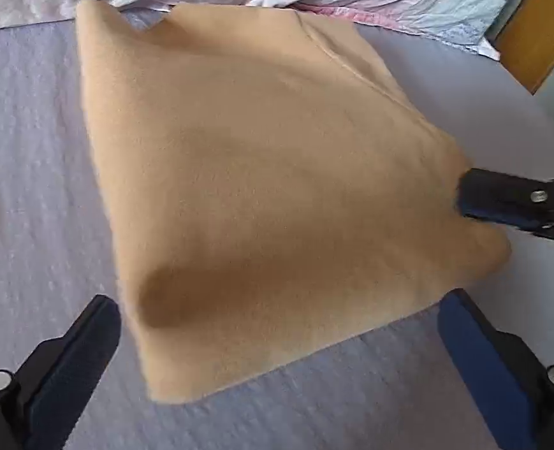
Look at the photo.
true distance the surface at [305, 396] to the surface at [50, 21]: 30.6 centimetres
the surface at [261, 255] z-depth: 14.2 centimetres
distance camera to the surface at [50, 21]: 23.9 centimetres
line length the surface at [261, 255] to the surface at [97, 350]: 6.7 centimetres
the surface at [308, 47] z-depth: 25.8 centimetres
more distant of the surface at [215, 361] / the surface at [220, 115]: the surface at [220, 115]
